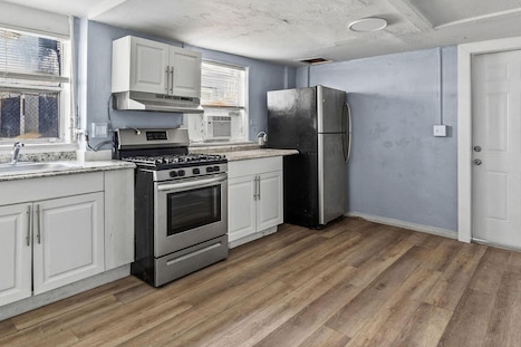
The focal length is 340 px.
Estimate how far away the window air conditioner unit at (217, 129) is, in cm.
419.9
